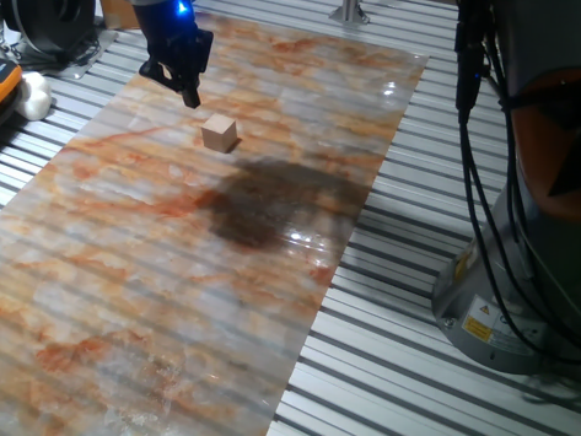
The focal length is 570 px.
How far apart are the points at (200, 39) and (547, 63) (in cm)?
47.7
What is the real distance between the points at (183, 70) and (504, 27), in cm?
43.0
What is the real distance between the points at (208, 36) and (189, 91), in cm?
8.1
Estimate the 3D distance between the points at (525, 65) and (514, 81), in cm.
1.9
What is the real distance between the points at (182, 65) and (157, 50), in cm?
4.4
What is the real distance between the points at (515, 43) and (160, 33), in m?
0.430
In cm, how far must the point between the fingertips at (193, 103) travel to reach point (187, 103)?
2.1
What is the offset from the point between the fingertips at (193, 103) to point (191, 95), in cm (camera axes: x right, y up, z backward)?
0.0, 0.7, 2.6
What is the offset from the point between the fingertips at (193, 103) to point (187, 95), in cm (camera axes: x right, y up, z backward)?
-0.6, 0.7, 2.6
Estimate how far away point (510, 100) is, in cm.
51.9
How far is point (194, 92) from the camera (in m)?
0.828
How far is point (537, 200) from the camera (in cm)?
53.0
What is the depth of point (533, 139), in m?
0.504
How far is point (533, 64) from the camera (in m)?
0.484
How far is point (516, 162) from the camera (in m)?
0.537
